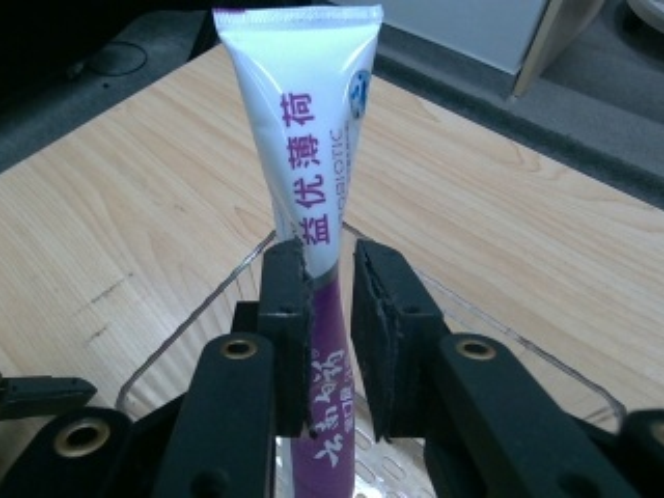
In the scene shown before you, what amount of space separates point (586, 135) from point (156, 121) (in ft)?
3.957

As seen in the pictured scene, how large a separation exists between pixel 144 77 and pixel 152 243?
53.04 inches

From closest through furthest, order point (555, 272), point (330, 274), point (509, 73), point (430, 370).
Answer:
point (430, 370) → point (330, 274) → point (555, 272) → point (509, 73)

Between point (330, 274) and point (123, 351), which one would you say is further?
point (123, 351)

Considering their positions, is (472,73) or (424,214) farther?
(472,73)

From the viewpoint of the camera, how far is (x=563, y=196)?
0.321 meters

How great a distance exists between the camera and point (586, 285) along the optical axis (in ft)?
0.922

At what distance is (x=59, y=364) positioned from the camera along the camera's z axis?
23.6 cm

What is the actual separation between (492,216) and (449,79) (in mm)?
1185

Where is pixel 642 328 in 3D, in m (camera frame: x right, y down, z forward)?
(0.171, 0.044, 0.266)

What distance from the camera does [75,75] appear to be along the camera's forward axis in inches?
54.36

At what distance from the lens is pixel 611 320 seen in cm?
26.8

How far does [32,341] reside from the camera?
242 millimetres

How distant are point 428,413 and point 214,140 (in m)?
0.307

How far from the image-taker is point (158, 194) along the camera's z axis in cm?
30.9

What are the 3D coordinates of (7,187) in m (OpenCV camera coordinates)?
(-0.238, -0.045, 0.308)

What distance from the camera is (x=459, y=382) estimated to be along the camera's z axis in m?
0.064

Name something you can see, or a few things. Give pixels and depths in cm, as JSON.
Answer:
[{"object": "tube", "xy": [308, 125], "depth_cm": 9.0}, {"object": "container", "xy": [183, 343], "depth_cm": 23.6}]
